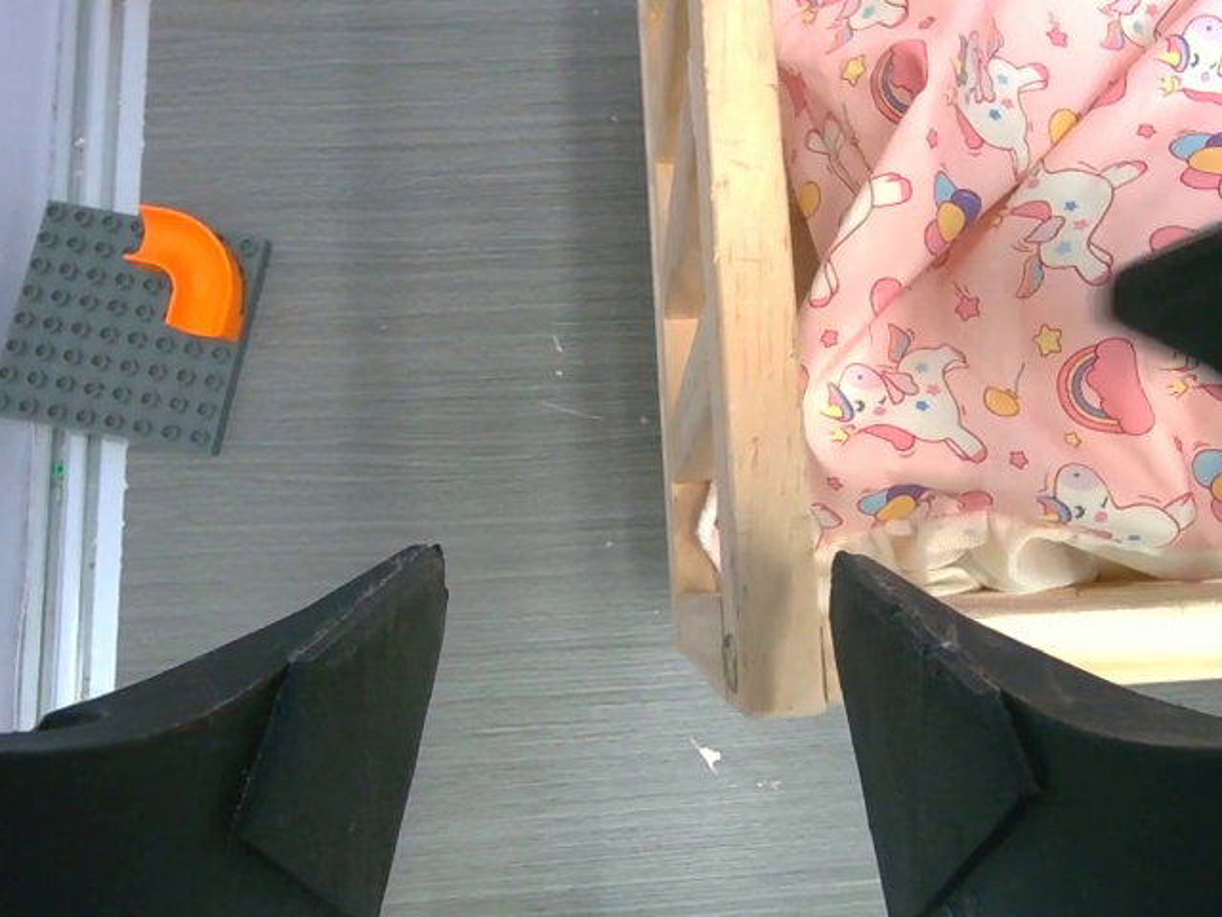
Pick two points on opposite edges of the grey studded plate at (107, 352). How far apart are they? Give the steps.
Physical size ≈ 13.0 cm
Edge pixels: (18, 307), (243, 349)
Size in the image = sqrt((243 - 18)^2 + (349 - 307)^2) = 229 px
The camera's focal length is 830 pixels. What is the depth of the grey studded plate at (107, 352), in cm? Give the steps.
Distance from the camera = focal length * physical size / size in the image = 830 * 13.0 / 229 = 47.1 cm
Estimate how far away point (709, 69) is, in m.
0.18
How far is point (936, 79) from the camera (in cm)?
27.5
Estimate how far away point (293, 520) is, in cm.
46.3
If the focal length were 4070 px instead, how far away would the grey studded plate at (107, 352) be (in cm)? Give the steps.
Distance from the camera = focal length * physical size / size in the image = 4070 * 13.0 / 229 = 231.0 cm
